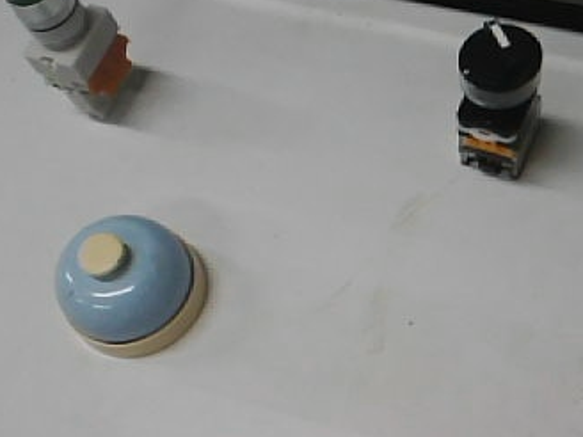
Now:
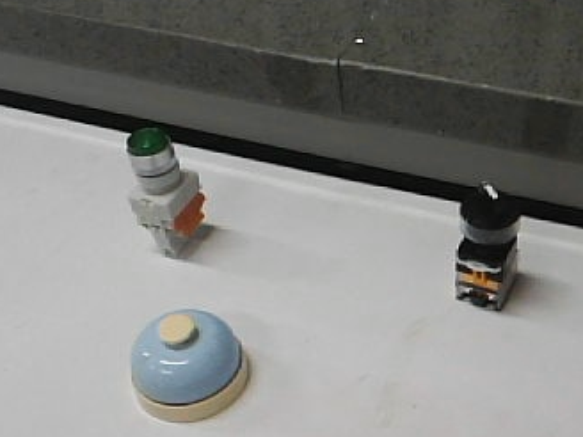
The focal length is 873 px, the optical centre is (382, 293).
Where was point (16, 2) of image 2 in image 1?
out of view
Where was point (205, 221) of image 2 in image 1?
[134, 67]
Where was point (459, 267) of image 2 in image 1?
[462, 132]
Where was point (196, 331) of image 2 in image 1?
[128, 254]
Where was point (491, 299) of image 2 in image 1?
[505, 166]
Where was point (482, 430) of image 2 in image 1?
[495, 354]
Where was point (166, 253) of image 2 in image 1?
[90, 116]
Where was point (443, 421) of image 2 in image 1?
[447, 343]
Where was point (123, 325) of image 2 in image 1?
[50, 224]
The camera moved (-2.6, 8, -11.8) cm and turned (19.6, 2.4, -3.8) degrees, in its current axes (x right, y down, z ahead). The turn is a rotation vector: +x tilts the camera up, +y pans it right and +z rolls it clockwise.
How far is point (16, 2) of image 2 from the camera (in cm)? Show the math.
Same point in image 1: out of view, so can't triangulate
Depth by eye ≈ 62.0 cm
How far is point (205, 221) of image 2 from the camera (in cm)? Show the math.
Same point in image 1: (134, 67)
Lens distortion: small
Corrected for the turn = (134, 67) rotated by (-19.6, -2.4, 3.8) degrees = (108, 353)
Parallax in y = 353 − 221 = 132 px
Pixels from centre = 353 − 293 = 60 px
Depth = (focal length × move down − pixels from centre × move ahead) ÷ parallax = (873 × 8 − 60 × (-11.8)) ÷ 132 = (6984 − (-708)) ÷ 132 = 7692 ÷ 132 = 58.3 cm
